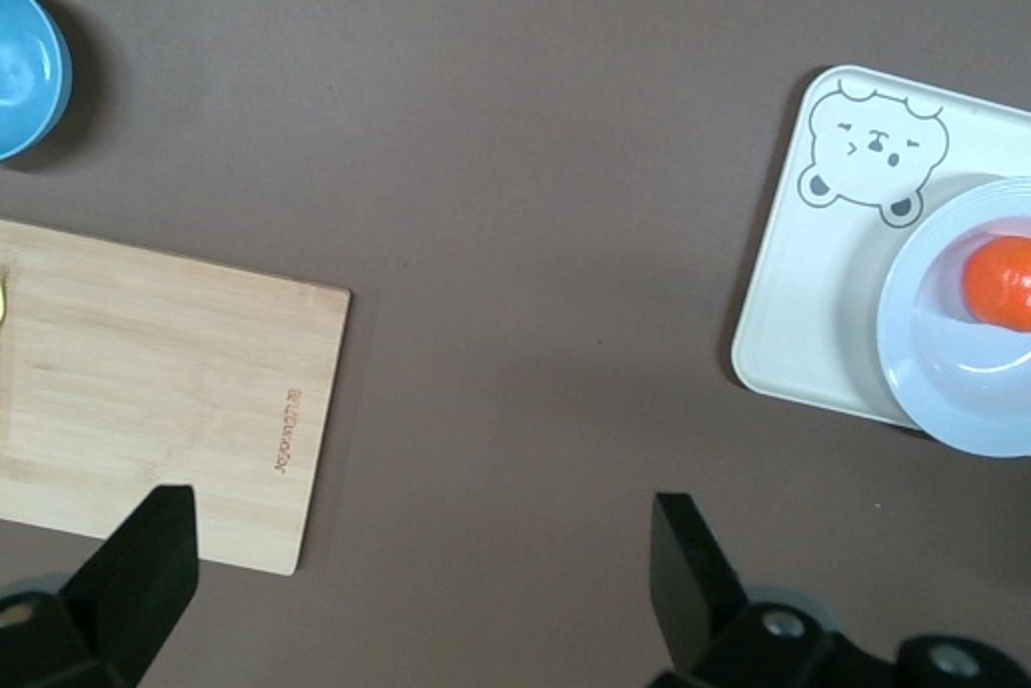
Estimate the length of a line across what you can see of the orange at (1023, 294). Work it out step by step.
Real size ≈ 7.1 cm
Opposite edges: (1023, 237), (1023, 331)
Size in the image = 331 - 237 = 94 px
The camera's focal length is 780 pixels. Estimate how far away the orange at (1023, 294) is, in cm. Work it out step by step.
Distance = focal length * real size / size in the image = 780 * 7.1 / 94 = 58.9 cm
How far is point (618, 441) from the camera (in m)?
0.63
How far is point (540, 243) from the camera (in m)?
0.61
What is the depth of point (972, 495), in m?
0.65
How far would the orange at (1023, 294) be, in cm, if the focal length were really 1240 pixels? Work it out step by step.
Distance = focal length * real size / size in the image = 1240 * 7.1 / 94 = 93.7 cm
